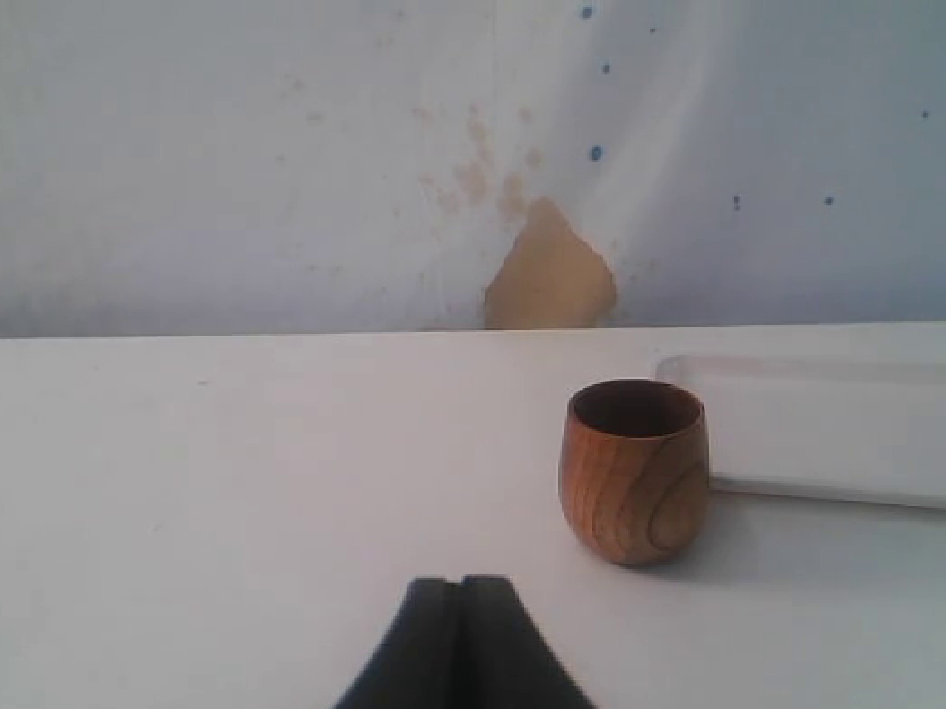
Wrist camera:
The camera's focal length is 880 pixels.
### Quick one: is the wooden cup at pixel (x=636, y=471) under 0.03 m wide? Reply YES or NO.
NO.

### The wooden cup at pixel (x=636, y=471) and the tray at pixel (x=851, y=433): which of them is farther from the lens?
The tray.

